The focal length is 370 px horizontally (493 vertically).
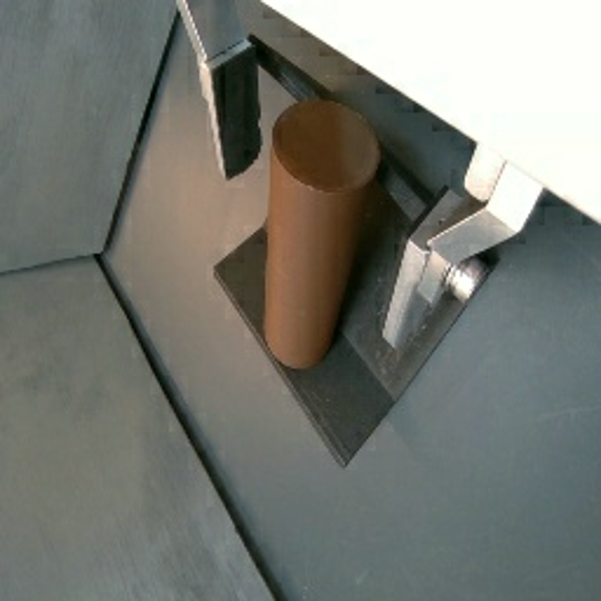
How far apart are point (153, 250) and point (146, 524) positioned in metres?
0.169

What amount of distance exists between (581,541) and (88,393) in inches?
13.60

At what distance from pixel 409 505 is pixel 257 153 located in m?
0.169

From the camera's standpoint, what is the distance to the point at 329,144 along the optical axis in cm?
13.4

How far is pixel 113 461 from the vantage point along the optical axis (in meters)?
0.295

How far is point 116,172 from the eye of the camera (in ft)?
1.069

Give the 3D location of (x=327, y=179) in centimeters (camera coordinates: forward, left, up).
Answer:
(12.6, -1.2, 3.1)

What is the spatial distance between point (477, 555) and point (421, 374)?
7.6cm

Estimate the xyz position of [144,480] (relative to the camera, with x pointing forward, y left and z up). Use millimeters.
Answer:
(290, 119, -108)

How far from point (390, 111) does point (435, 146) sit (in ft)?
0.096

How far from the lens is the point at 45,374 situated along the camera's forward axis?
32.3cm

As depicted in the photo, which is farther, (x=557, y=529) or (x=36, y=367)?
(x=36, y=367)

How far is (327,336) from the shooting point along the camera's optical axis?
19.2 centimetres

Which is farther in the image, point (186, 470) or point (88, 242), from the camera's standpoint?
point (88, 242)

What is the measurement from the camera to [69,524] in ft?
0.917

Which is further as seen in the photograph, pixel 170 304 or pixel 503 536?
pixel 170 304

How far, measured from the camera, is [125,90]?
0.298m

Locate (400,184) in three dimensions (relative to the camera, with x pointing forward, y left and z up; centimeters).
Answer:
(14.4, -4.2, 3.4)

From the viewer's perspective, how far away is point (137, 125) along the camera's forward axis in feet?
1.019

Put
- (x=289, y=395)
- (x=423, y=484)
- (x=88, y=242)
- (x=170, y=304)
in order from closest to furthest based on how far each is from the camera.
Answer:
(x=423, y=484) < (x=289, y=395) < (x=170, y=304) < (x=88, y=242)

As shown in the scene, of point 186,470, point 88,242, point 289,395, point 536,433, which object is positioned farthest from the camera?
point 88,242

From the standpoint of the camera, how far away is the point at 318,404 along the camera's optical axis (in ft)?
0.660

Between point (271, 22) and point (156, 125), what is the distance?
0.415 ft
